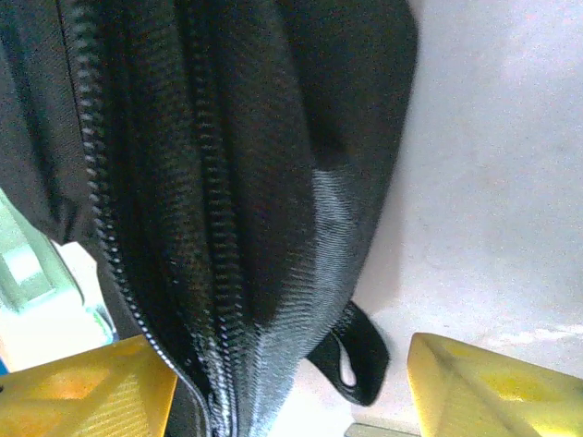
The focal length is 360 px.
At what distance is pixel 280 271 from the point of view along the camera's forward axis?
0.074 m

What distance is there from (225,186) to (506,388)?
0.068m

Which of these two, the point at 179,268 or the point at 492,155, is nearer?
the point at 179,268

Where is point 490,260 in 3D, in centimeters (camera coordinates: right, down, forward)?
(5.7, 1.2, 10.4)

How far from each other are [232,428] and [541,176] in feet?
0.309

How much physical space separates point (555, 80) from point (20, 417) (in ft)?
0.395

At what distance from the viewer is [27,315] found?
499 millimetres

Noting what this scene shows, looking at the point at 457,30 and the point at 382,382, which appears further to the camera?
the point at 382,382

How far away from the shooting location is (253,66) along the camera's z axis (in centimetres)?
6.3

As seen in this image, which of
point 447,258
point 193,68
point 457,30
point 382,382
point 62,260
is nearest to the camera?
point 193,68

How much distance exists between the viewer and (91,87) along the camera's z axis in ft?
0.177

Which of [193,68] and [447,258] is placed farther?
[447,258]

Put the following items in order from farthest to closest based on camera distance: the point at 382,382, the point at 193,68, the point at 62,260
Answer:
1. the point at 62,260
2. the point at 382,382
3. the point at 193,68

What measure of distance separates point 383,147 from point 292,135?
0.135 feet

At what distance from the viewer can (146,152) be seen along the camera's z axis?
2.39 inches

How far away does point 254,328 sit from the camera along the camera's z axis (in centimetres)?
7.2

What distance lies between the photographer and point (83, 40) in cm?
5.2

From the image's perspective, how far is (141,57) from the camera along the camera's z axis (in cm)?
5.7

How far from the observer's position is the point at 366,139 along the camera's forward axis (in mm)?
95

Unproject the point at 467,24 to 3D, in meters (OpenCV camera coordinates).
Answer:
(0.041, -0.045, 0.084)

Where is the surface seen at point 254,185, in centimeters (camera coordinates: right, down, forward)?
(-0.7, -0.6, 6.7)

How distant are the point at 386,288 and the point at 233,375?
78 millimetres

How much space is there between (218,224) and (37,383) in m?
0.044
